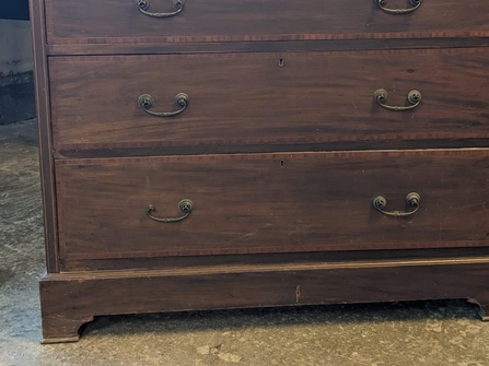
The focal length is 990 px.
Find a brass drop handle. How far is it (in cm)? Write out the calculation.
Pixel: (150, 104)
Opposite edges: (138, 105), (187, 105)
Span in the image = 187 - 138 = 49 px
Physical span ≈ 11.0 cm
Distance from the camera = focal length · physical span / span in the image = 990 · 11.0 / 49 = 222.2 cm
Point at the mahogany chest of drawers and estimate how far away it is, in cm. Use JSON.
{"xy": [272, 74], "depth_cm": 223.3}
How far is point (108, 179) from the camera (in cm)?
224.3
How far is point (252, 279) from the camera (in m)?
2.290
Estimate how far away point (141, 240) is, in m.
2.268
